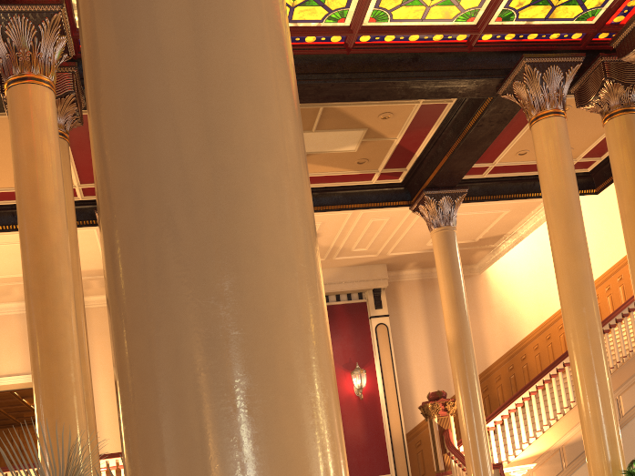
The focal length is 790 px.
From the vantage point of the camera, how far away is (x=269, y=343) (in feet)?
3.74

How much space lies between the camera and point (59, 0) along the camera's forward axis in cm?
649

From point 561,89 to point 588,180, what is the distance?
14.4 feet

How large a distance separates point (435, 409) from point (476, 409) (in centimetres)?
121

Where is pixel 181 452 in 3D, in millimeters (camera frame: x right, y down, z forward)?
(-188, 298, 1083)

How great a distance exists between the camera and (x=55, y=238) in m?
6.04

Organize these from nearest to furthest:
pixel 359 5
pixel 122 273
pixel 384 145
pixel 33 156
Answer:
pixel 122 273
pixel 33 156
pixel 359 5
pixel 384 145

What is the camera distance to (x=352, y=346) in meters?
15.4

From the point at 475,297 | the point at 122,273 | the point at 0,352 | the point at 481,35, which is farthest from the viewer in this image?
the point at 475,297

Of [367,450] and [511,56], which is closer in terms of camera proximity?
[511,56]

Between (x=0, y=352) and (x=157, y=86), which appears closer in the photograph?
(x=157, y=86)

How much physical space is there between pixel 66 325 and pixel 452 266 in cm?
627

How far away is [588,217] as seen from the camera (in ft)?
57.7

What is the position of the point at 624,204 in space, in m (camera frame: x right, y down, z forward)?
(3.09, -0.33, 8.12)

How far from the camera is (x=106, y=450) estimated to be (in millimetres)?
14183

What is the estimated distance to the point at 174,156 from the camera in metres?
1.21

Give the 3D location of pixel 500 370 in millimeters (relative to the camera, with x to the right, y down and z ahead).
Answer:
(3811, 2694, 16022)

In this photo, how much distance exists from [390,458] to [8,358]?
7315mm

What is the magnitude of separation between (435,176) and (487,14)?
310 cm

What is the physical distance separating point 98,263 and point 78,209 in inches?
112

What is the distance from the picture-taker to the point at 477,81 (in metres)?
8.51

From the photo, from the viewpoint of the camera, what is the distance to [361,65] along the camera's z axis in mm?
8212

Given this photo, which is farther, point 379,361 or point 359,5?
point 379,361
